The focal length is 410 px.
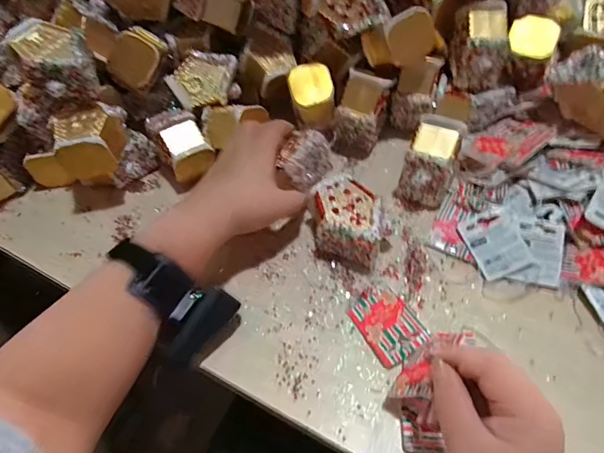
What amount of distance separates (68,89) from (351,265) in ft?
1.061

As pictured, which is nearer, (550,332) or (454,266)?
(550,332)

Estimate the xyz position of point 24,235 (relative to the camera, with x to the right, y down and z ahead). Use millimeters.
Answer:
(-295, 9, 441)

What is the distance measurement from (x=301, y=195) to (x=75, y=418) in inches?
9.46

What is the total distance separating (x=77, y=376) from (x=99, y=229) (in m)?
0.185

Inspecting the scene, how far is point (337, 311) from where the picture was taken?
36.0 cm

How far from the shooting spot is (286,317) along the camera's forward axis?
360 millimetres

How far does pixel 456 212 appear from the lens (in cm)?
40.1

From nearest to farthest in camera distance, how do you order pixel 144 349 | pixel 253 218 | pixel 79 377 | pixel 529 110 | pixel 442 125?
pixel 79 377
pixel 144 349
pixel 253 218
pixel 442 125
pixel 529 110

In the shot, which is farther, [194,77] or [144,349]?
[194,77]

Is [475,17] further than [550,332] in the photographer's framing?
Yes

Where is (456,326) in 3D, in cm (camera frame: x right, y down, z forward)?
(12.9, 8.4, 34.5)

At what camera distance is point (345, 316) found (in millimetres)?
356

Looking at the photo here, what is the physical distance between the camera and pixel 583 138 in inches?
15.91

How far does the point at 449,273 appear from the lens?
0.377 meters

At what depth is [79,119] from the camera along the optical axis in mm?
410

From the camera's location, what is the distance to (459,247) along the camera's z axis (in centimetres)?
38.5

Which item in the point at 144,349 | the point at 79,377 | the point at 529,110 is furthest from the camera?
the point at 529,110

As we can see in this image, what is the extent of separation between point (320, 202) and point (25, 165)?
13.08 inches

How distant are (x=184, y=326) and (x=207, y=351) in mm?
33

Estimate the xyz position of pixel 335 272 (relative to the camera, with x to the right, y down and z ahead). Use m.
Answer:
(0.031, 0.043, 0.384)

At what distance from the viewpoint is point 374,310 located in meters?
0.353
